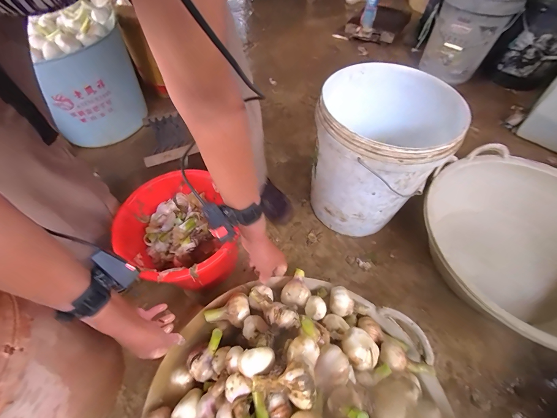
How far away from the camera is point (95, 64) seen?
84.4cm

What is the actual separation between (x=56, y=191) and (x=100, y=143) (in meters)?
0.728

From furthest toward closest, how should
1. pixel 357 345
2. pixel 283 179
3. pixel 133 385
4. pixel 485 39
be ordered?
1. pixel 485 39
2. pixel 283 179
3. pixel 133 385
4. pixel 357 345

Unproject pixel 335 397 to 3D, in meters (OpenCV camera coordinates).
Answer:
(0.079, 0.261, 0.355)

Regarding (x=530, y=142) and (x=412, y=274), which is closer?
(x=412, y=274)

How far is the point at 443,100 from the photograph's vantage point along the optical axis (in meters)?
0.587

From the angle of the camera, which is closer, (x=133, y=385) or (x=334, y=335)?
(x=334, y=335)

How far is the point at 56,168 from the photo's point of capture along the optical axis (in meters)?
0.461

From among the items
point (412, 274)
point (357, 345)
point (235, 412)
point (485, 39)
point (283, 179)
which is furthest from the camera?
point (485, 39)

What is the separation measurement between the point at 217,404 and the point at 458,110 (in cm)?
73.4

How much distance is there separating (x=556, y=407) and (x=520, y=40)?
1.385 m

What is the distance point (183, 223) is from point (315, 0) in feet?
8.317

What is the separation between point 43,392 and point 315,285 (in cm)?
49.4

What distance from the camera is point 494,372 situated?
1.988 ft

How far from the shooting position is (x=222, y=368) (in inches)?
16.87

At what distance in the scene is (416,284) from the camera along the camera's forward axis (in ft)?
2.351

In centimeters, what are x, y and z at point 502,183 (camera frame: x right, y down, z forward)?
(67.8, -7.7, 77.6)

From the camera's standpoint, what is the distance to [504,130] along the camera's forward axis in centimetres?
110.6

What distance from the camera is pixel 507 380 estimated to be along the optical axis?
1.967 ft

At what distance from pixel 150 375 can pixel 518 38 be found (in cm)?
187.0

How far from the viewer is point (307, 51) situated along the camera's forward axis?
168.1 centimetres

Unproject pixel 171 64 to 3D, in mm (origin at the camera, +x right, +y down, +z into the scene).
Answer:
(-106, -143, 253)

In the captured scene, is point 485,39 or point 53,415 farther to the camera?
point 485,39
